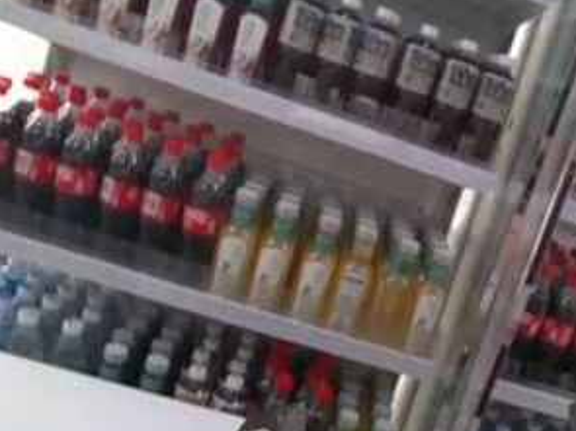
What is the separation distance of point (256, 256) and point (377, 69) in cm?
38.8

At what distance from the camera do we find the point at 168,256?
1.171 metres

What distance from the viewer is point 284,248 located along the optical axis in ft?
3.744

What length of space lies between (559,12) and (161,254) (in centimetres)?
80.0

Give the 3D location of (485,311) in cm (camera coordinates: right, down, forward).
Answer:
(32.8, 15.9, 103.3)

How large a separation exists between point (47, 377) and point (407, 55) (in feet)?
2.542

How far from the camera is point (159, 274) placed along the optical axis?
3.799ft

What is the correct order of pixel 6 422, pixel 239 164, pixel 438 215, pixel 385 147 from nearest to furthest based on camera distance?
pixel 6 422 → pixel 385 147 → pixel 239 164 → pixel 438 215

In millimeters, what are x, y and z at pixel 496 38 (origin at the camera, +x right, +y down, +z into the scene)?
(423, -361, 1279)

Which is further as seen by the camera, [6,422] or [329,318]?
[329,318]

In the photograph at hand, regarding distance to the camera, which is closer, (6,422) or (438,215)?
(6,422)

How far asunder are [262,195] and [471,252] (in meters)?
0.385

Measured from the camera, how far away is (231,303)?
3.722 feet

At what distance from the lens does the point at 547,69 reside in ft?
3.418

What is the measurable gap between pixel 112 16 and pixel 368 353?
0.707 metres

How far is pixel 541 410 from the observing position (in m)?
1.129

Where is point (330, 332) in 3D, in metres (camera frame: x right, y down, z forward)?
(0.077, 0.207, 1.135)

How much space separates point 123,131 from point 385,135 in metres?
0.454

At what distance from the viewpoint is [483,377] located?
103.7 centimetres

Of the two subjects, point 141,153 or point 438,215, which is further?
point 438,215

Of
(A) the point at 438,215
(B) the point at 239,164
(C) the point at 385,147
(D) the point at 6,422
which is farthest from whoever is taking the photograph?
(A) the point at 438,215

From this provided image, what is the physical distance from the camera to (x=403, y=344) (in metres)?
1.153

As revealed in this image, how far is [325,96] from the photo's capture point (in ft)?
3.730
